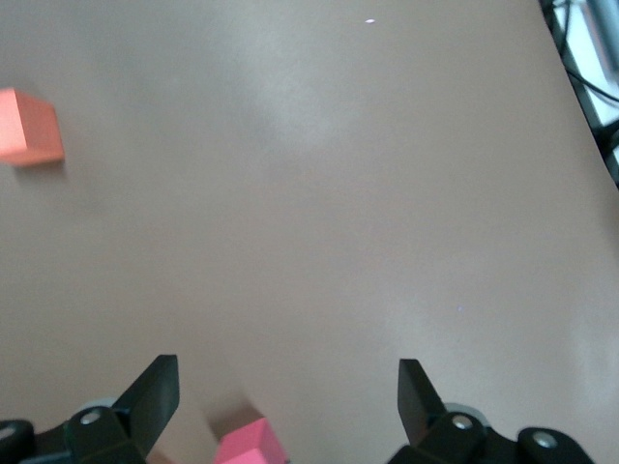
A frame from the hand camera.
TCP advance needed to reach the pink block at pixel [31, 140] ... 254 mm
pre-approach gripper alignment for the pink block at pixel [31, 140] ... left by 297 mm, up by 145 mm
